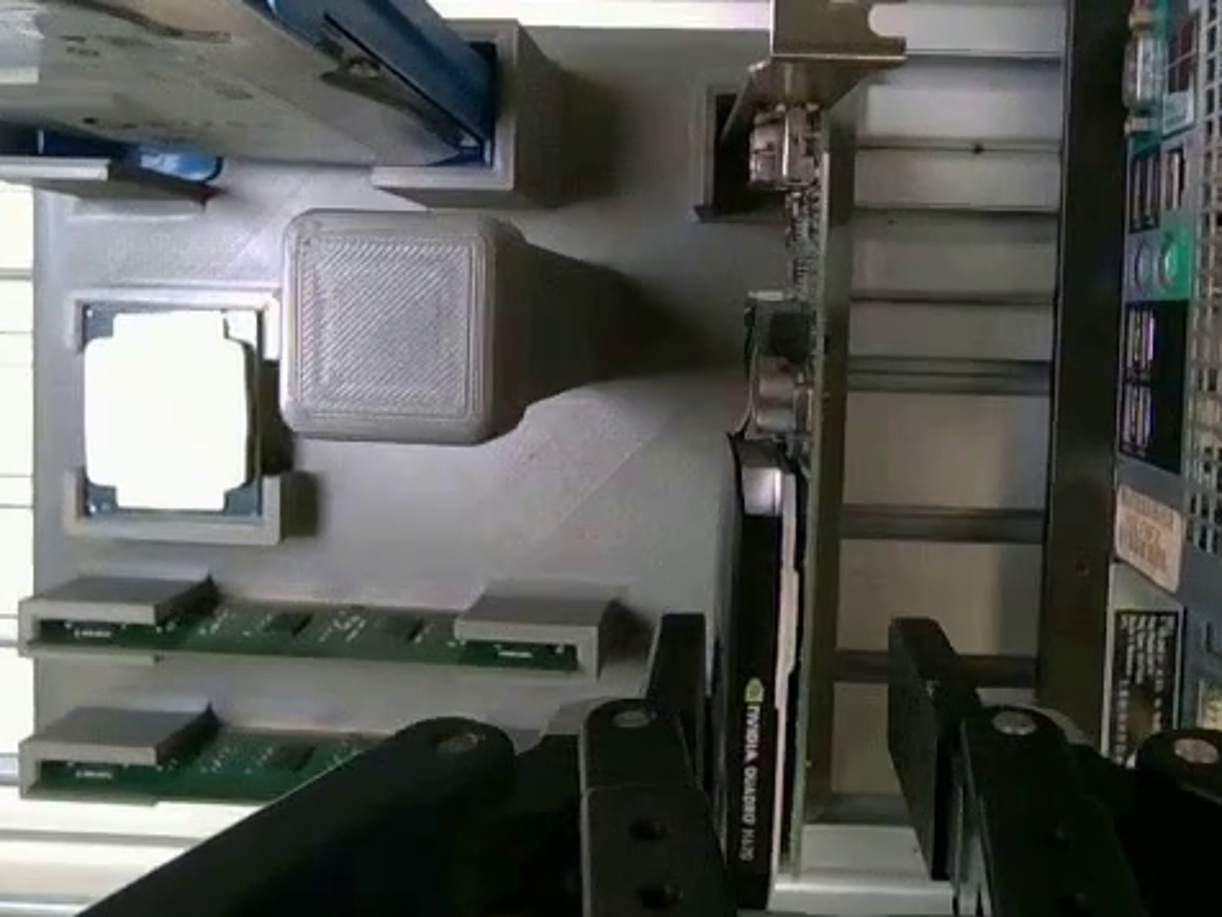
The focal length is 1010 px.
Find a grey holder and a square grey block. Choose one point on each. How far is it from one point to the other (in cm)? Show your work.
Grey holder: at (609, 389), depth ≈ 26.5 cm
Square grey block: at (399, 330), depth ≈ 12.3 cm
Offset across the image ≈ 1.4 cm
Depth offset = 26.5 − 12.3 = 14.2 cm
Total distance = √(offset across the image² + depth offset²) = √(1.4² + 14.2²) = 14.3 cm
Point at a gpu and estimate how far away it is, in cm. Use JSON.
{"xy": [768, 489], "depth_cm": 19.1}
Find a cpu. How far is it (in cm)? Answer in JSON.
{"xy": [168, 407], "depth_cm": 25.5}
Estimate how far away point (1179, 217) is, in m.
0.214
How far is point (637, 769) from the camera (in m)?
0.096
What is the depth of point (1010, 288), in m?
0.266
